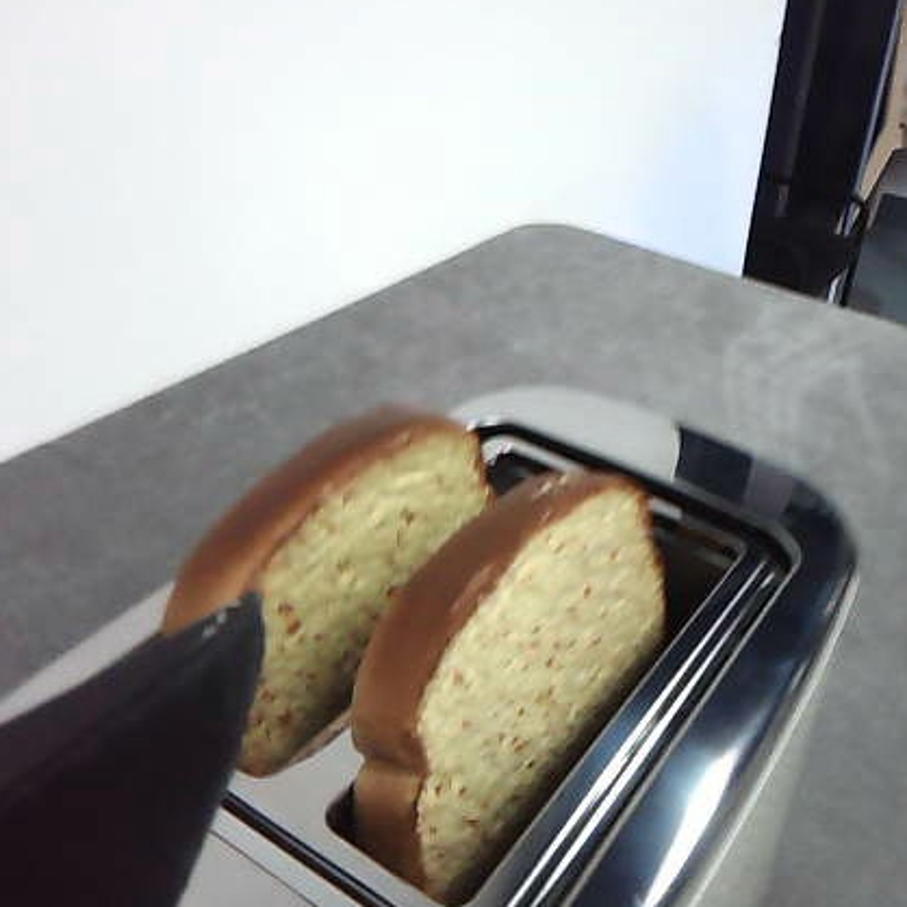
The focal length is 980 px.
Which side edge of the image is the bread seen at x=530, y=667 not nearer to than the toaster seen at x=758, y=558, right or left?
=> right
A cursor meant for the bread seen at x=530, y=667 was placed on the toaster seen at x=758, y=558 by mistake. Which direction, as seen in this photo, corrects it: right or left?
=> left
